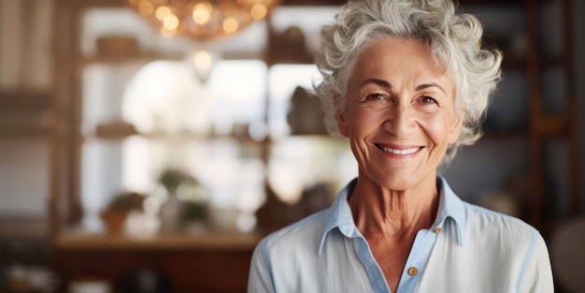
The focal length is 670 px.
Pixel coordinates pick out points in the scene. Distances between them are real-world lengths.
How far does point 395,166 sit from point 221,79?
11.7 ft

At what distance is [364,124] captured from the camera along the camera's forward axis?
1.37m

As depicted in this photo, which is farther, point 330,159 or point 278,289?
point 330,159

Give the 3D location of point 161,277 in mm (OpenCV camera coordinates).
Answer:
(-807, 804, 4133)

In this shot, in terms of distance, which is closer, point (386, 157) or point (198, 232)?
point (386, 157)

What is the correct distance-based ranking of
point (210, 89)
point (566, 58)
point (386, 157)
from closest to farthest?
point (386, 157)
point (566, 58)
point (210, 89)

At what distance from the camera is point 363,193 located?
1.48 meters

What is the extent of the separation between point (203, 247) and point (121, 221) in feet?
1.79

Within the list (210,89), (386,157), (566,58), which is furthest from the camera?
(210,89)

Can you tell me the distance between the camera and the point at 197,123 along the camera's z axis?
15.8 ft

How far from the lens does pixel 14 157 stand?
5027 mm

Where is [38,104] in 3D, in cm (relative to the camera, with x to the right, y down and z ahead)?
(-180, -30, 476)

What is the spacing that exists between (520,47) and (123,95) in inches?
108

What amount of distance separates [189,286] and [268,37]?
1676 mm

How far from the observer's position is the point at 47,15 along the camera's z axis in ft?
15.8

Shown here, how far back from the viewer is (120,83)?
4.87 meters

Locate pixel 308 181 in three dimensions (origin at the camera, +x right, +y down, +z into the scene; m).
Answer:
(0.11, 0.24, 4.69)

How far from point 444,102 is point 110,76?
12.7 feet

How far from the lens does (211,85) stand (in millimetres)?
4816

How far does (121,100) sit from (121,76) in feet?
0.58

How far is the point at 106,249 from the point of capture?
4.30 metres

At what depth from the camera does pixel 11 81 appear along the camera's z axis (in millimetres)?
4773
